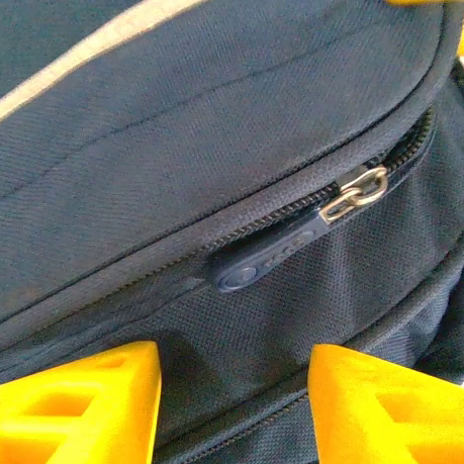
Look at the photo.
**Is the brass-coloured slider located at 355,194 to the gripper's left or to its right? Reply in plain English.**
Right, as far as I can tell.

**Find the offset of the backpack located at 163,131 from the fingertip point, expressed in the gripper frame. [cm] A rough figure will do. Reply in plain English.**
That's 2 cm to the left, 5 cm up and 2 cm forward.

**Tell me the distance from the viewpoint to the brass-coloured slider located at 355,194. [cm] A rough figure will do. Reply in plain English.**
About 9 cm.

